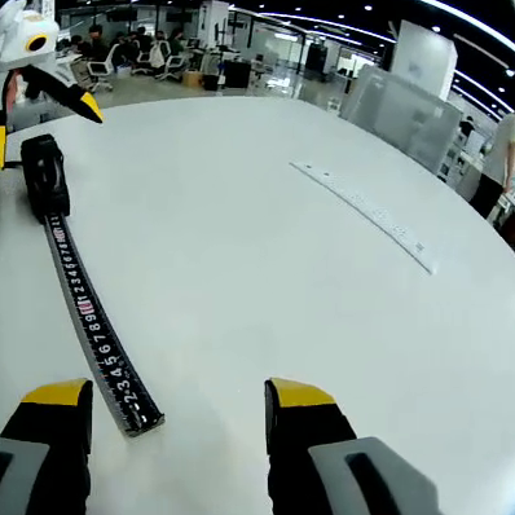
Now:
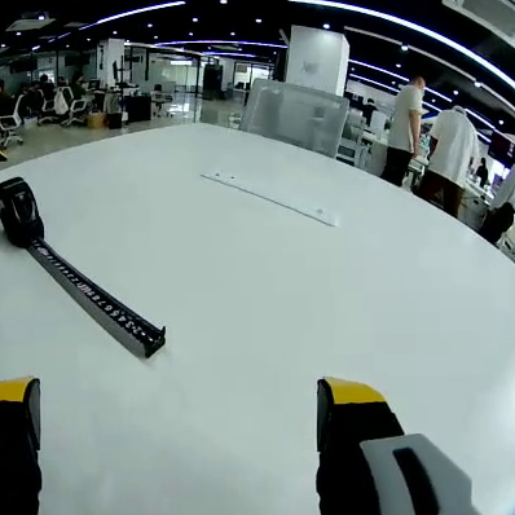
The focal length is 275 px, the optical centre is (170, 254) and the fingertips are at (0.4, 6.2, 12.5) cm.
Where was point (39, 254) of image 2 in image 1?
[54, 236]
